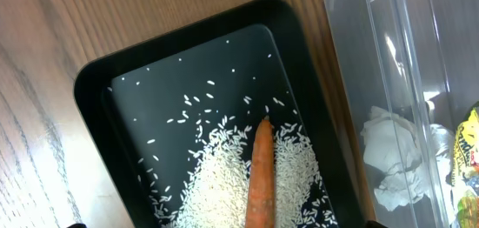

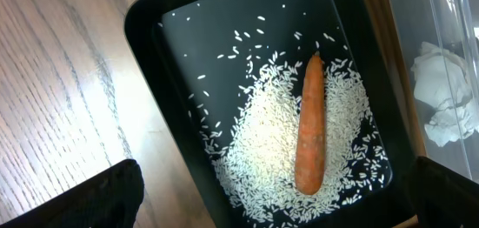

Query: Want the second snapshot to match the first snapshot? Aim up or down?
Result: up
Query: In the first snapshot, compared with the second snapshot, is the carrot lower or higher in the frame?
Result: lower
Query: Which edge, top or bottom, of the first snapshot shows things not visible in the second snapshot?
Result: top
